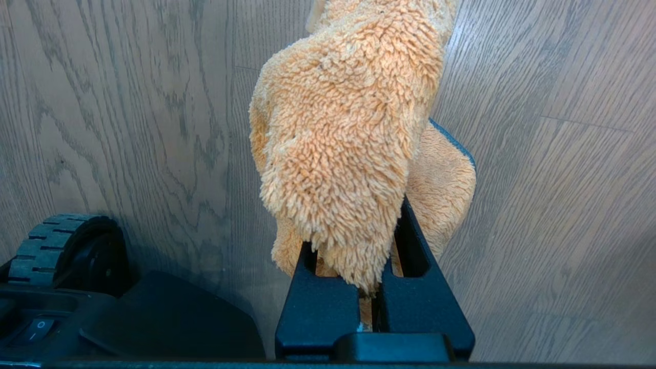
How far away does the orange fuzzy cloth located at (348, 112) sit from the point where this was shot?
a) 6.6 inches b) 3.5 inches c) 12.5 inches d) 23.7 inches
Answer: b
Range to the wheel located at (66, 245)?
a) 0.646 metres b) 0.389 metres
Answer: b
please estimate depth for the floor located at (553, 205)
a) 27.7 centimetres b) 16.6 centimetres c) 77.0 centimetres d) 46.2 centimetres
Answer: d
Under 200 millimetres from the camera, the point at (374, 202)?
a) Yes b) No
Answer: a
